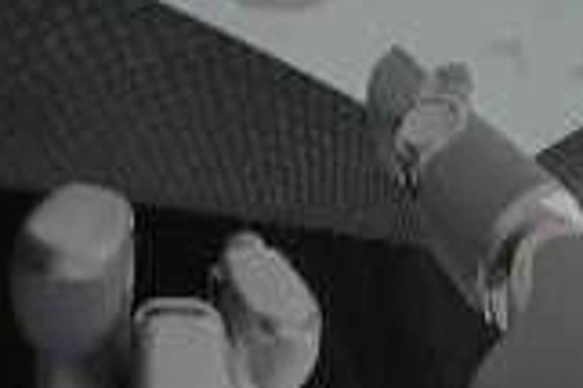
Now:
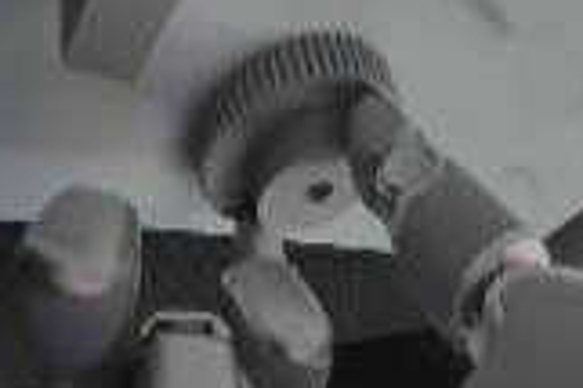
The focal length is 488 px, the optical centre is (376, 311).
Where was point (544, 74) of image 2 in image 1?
out of view
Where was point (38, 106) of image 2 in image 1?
out of view
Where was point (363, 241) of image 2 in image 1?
[349, 83]
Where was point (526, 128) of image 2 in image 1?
out of view
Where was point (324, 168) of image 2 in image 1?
out of view
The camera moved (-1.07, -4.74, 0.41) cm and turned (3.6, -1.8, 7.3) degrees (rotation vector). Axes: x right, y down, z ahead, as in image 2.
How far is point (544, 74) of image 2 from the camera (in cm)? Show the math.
Match in image 1: out of view, so can't triangulate
Estimated depth: about 16.9 cm
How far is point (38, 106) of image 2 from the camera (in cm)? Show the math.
Match in image 1: out of view, so can't triangulate
Estimated depth: about 9.1 cm
